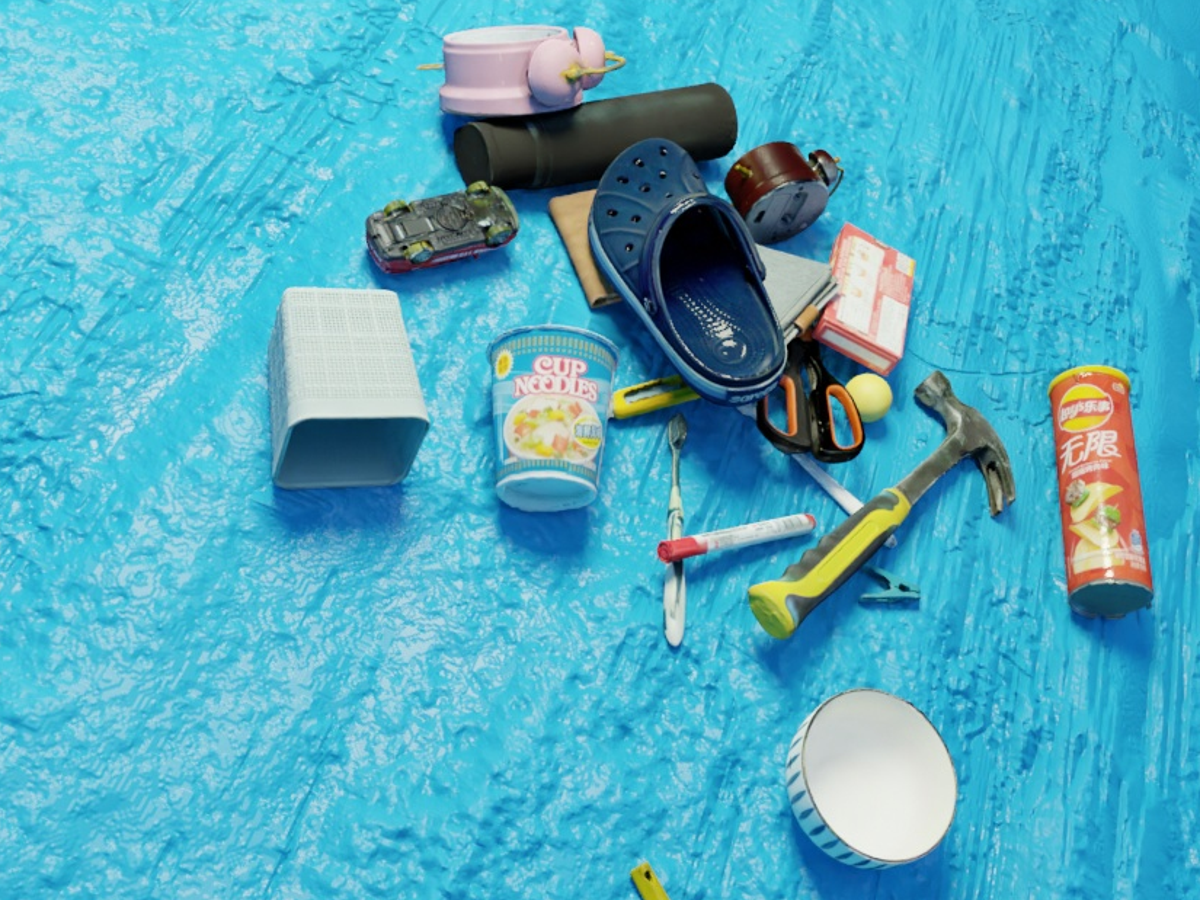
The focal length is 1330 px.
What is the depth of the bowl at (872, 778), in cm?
90.4
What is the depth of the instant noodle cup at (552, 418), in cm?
94.5
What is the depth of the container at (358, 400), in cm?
89.3
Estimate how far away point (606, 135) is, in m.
1.093
